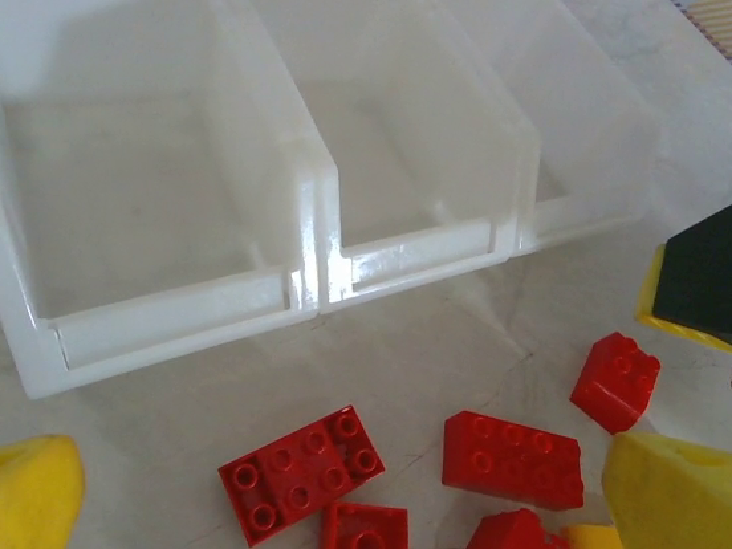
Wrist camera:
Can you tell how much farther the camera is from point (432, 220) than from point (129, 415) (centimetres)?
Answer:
11.1 cm
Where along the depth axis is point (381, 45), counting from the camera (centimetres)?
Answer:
33.0 cm
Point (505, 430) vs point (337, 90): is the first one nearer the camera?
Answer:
yes
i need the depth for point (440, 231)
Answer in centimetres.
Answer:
26.5 cm
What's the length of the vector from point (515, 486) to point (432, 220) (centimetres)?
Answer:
15.8 cm
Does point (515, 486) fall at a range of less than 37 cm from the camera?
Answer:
yes
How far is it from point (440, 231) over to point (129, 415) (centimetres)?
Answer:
16.8 cm
